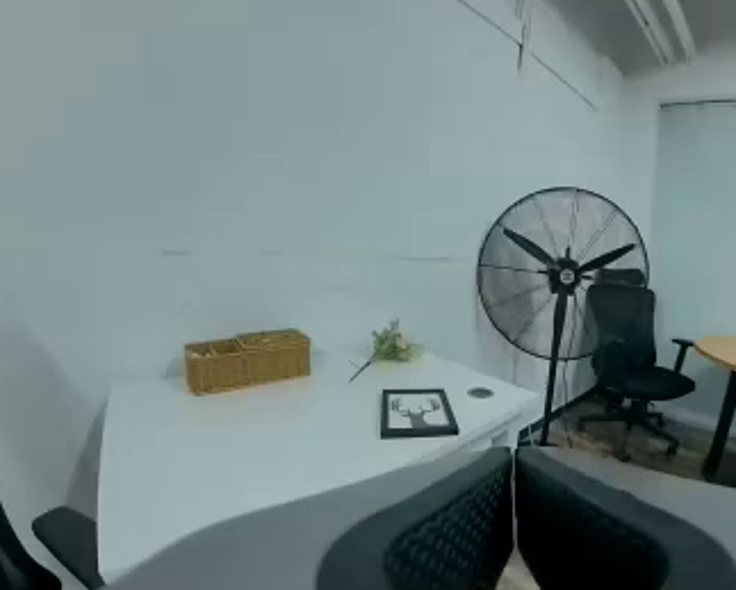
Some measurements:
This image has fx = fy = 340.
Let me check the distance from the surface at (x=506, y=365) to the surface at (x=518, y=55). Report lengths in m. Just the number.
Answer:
1.52
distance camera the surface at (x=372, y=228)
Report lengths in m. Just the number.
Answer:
1.13
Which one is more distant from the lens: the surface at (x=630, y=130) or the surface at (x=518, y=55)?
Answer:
surface at (x=630, y=130)
